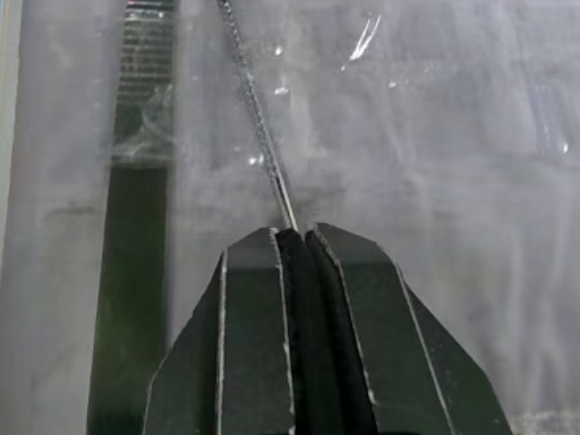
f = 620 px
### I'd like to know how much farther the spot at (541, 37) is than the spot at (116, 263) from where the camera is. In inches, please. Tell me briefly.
Estimated 0.9 inches.

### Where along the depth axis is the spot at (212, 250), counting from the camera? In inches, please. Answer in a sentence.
The depth is 4.0 inches.

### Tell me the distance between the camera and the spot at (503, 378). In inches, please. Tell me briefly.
Roughly 3.8 inches from the viewpoint.

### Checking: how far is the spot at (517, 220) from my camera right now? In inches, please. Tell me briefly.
Depth: 4.3 inches.

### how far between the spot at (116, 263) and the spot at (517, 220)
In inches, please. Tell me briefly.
Roughly 2.6 inches in a straight line.

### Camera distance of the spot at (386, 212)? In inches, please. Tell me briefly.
Looks like 4.2 inches.

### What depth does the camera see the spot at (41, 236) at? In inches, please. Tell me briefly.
Around 4.0 inches.

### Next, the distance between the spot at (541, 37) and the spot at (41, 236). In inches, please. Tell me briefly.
About 3.9 inches apart.

